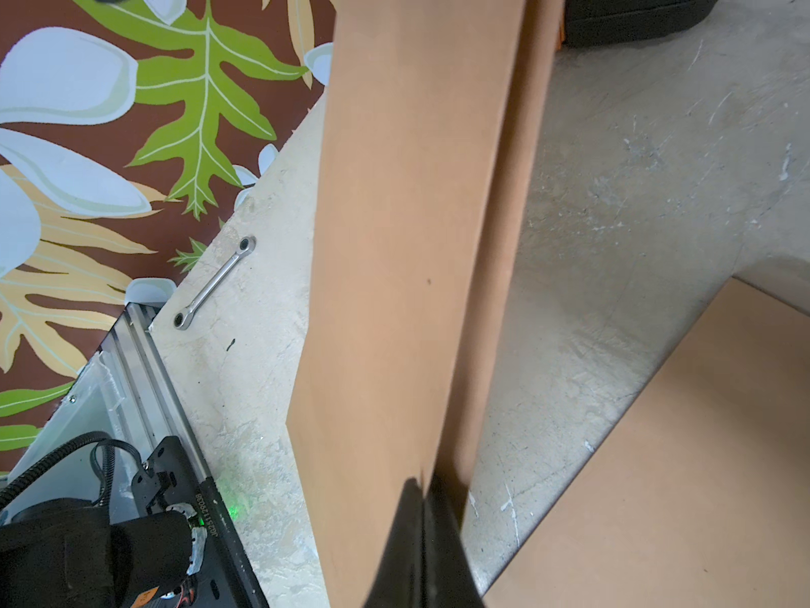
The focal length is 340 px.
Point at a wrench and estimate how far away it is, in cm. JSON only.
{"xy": [184, 317], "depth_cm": 41.4}
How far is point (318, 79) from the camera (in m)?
0.478
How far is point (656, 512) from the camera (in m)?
0.207
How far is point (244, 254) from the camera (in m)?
0.406
